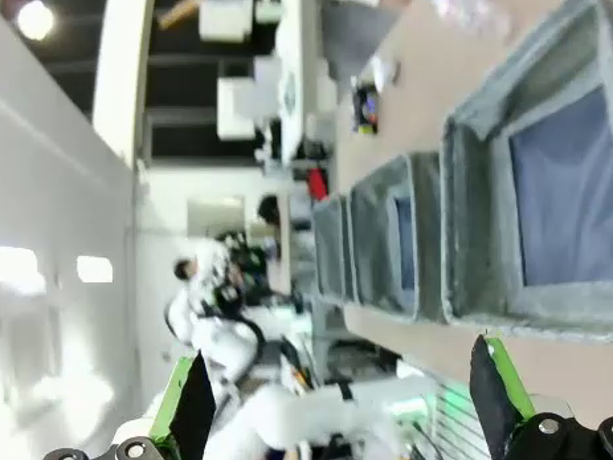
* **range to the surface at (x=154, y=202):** 6.22 m.
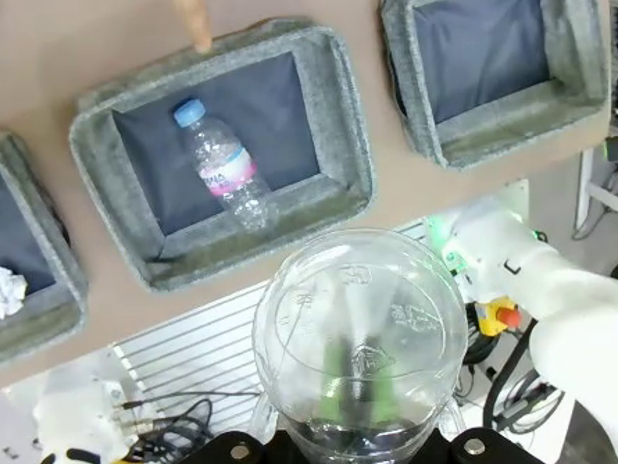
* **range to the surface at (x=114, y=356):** 0.80 m.
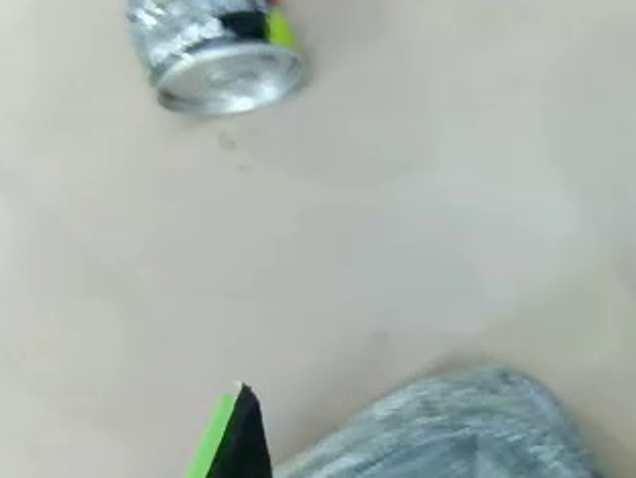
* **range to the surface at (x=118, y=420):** 0.28 m.
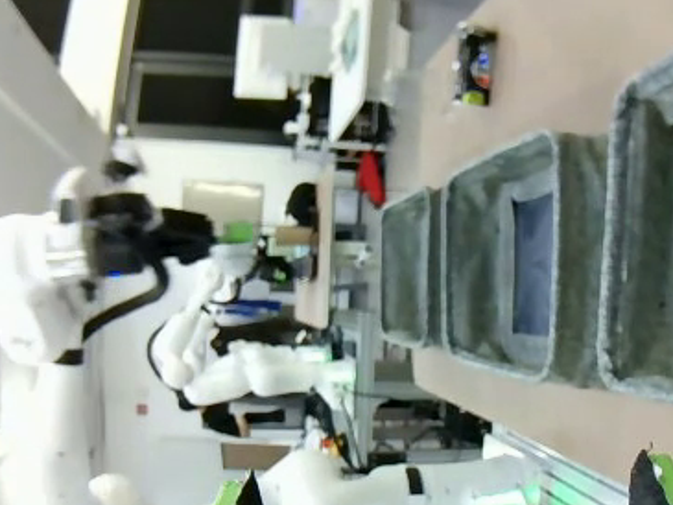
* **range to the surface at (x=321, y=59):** 4.89 m.
